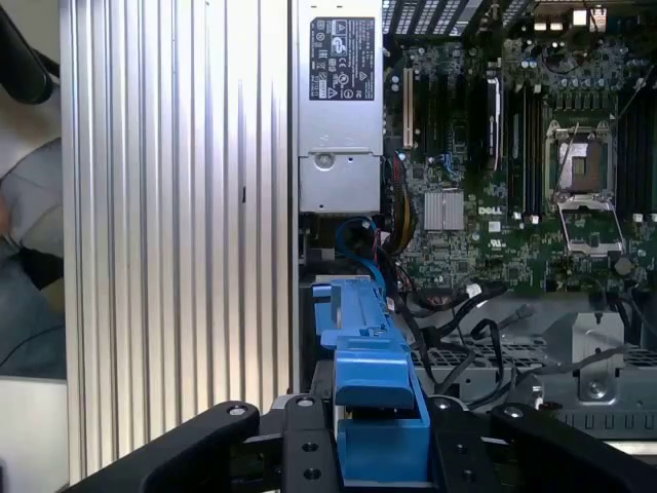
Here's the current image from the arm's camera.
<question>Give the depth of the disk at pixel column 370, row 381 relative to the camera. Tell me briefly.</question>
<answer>Roughly 107 millimeters from the viewpoint.</answer>
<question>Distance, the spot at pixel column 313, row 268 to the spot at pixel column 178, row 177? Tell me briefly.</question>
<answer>Roughly 225 millimeters.</answer>
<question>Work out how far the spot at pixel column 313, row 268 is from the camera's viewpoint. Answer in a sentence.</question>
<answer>It's roughly 369 millimeters from the lens.</answer>
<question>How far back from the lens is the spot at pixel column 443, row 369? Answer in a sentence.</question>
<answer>It's roughly 385 millimeters from the lens.</answer>
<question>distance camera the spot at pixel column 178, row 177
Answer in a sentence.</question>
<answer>The camera is 481 millimeters from the spot at pixel column 178, row 177.</answer>
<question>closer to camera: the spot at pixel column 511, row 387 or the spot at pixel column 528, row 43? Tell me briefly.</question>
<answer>The spot at pixel column 511, row 387.</answer>
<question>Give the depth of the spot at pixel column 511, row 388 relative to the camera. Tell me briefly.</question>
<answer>362 millimeters.</answer>
